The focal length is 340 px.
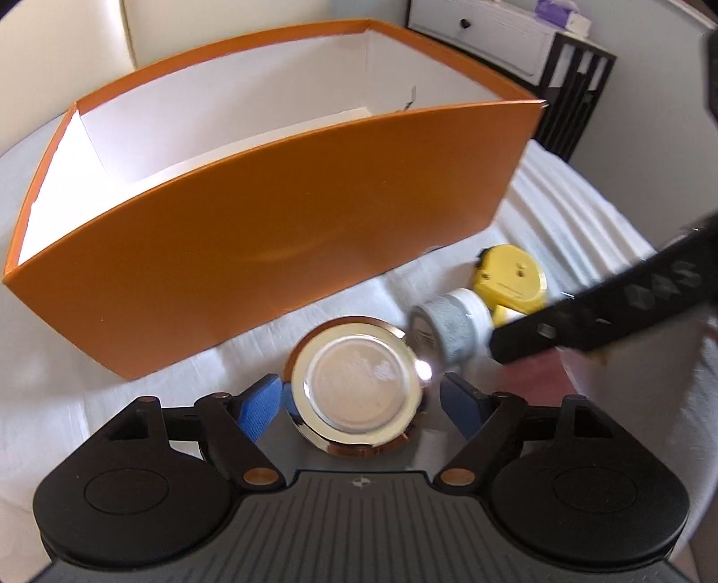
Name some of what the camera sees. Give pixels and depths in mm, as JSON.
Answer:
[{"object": "round gold-rimmed tin", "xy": [359, 385], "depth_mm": 130}, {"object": "drawer cabinet", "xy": [493, 35], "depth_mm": 540}, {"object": "orange box", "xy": [269, 250], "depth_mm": 144}]

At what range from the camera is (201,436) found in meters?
0.083

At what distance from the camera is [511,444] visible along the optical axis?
0.245 ft

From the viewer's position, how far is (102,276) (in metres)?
0.102

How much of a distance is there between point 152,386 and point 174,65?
25.4 centimetres

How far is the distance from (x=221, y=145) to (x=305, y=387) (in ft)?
0.907

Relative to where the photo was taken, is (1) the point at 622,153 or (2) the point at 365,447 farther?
(1) the point at 622,153

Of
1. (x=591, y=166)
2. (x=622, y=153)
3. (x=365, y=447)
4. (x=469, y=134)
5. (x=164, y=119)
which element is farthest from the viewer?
(x=591, y=166)

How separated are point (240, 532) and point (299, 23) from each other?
0.840 meters

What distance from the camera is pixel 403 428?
4.86 inches

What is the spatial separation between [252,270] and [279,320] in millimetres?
51

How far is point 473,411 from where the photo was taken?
3.97 inches

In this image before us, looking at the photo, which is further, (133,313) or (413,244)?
(413,244)

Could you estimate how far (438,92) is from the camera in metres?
0.221

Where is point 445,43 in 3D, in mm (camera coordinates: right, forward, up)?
(216, 664, 662)

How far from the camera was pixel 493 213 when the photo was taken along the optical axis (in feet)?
0.743

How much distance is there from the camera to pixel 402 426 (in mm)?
124

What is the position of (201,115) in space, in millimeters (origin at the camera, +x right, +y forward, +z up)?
(-151, 253, 171)
